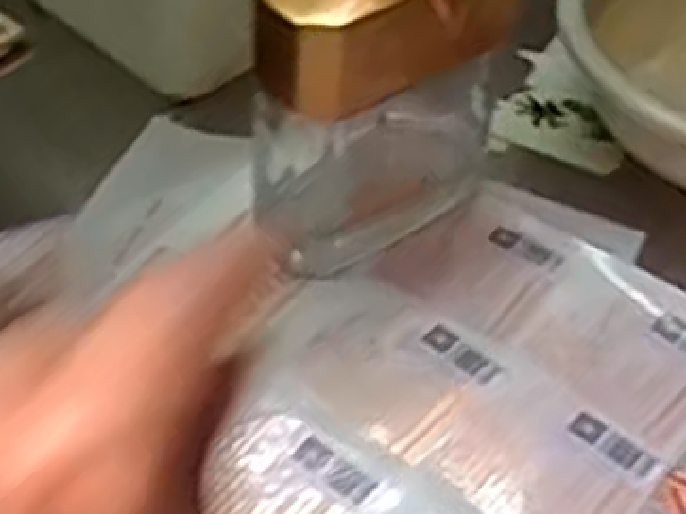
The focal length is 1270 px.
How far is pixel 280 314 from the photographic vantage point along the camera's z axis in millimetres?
535

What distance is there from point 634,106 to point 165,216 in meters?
0.21

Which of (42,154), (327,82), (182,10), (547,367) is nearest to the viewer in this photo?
(327,82)

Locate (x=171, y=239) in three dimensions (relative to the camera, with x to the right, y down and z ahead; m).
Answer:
(-0.077, -0.008, 0.565)

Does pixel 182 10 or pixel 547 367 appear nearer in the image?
pixel 547 367

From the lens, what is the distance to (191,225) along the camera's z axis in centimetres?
56.6

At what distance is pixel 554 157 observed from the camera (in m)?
0.62

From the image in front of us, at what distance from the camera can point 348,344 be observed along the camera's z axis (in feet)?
1.75

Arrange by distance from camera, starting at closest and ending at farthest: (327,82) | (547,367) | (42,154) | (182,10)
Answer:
1. (327,82)
2. (547,367)
3. (182,10)
4. (42,154)

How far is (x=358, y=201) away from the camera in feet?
1.76

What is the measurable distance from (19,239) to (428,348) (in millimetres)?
327

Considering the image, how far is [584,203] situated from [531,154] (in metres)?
0.04

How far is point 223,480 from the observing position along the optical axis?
0.48 m

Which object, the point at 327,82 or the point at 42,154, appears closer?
the point at 327,82

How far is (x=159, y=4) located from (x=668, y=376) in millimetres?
279

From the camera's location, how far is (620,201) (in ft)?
1.94

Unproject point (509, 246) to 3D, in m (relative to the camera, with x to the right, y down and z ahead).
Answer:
(0.074, -0.005, 0.574)

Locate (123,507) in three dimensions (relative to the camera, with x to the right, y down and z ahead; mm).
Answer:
(-31, 36, 181)

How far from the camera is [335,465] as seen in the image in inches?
19.28

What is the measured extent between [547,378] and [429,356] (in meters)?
0.05

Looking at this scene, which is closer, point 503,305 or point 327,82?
point 327,82

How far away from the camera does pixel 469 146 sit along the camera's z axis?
0.59 metres

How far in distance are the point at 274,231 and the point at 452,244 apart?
0.08 m
